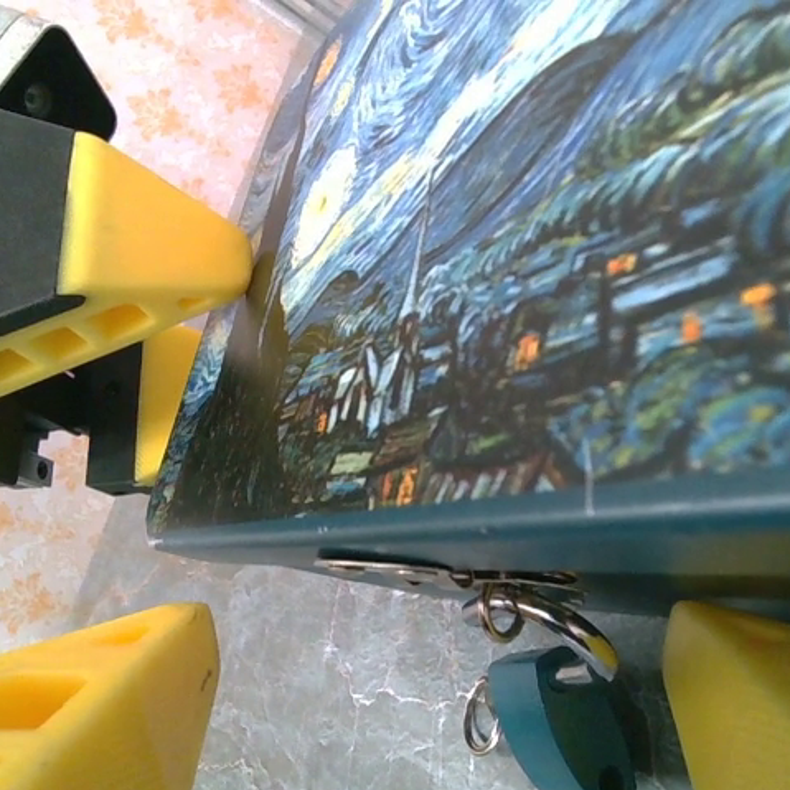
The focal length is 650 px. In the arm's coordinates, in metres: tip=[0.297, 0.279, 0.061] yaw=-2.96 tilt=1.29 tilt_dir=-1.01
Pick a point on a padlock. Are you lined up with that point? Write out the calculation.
Padlock: at (563, 747)
Spot straight below the gripper: (543, 656)
Gap right in the image ≈ -0.001 m
Gap up in the image ≈ -0.013 m
Image right, in the arm's axes = (cos(yaw), sin(yaw)) = (cos(-2.96), sin(-2.96)) = (-0.984, -0.181)
Image up, in the arm's axes = (-sin(yaw), cos(yaw)) = (0.181, -0.984)
Move = gap right × image right + gap up × image up = -0.001 × (-0.984, -0.181) + (-0.013) × (0.181, -0.984) = (-0.001, 0.013) m
Goal = tip + move = (0.297, 0.279) + (-0.001, 0.013) = (0.296, 0.292) m
Distance to move = √((-0.001)² + 0.013²) = 0.013 m
Lined up (within 0.02 m)? 0.013 < 0.02, so yes
